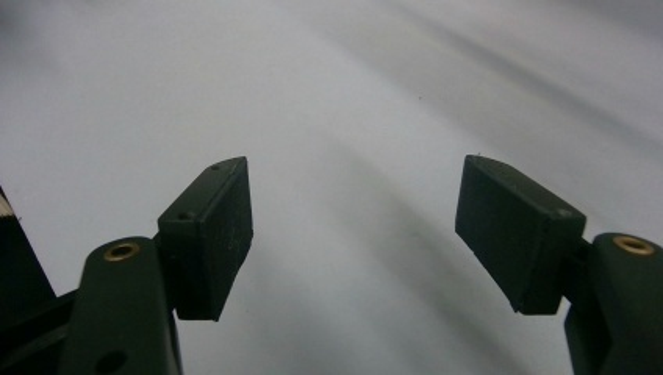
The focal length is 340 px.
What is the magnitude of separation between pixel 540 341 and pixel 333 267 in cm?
7.6

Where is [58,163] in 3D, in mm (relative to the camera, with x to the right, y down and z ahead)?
(-160, -14, 199)

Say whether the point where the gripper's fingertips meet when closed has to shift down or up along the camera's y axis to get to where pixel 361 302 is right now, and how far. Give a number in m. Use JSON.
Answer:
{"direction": "down", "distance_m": 0.038}

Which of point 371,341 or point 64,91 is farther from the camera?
point 64,91

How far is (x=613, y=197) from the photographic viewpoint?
0.126 meters

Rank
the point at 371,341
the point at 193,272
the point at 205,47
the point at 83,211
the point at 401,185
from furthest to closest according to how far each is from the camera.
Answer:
1. the point at 205,47
2. the point at 83,211
3. the point at 401,185
4. the point at 371,341
5. the point at 193,272

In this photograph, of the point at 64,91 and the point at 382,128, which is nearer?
the point at 382,128

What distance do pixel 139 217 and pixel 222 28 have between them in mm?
123

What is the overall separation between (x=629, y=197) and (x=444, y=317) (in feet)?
0.269

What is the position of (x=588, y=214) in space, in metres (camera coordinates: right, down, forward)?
(0.096, 0.010, 0.126)

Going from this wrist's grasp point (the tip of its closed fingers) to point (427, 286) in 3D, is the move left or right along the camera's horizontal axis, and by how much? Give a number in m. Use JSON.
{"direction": "right", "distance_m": 0.027}

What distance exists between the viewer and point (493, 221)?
0.286 ft

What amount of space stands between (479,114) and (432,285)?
7.8cm

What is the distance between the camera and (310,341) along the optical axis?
129 mm

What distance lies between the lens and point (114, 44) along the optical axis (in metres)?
0.228

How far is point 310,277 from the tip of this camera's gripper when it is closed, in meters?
0.044

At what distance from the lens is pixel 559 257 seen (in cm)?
7.2

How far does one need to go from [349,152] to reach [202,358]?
4.18 inches

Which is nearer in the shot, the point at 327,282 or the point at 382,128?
the point at 327,282

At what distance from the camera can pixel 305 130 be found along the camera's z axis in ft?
0.547

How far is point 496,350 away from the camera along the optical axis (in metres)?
0.114

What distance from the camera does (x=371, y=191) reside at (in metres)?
0.147

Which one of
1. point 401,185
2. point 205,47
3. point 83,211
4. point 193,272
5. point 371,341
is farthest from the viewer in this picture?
point 205,47

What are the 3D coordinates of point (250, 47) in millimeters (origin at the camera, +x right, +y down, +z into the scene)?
(-47, -81, 197)

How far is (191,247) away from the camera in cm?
7.0

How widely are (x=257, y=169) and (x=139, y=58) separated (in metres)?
0.125

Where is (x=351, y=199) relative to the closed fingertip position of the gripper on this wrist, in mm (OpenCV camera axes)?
(0, -1, 35)
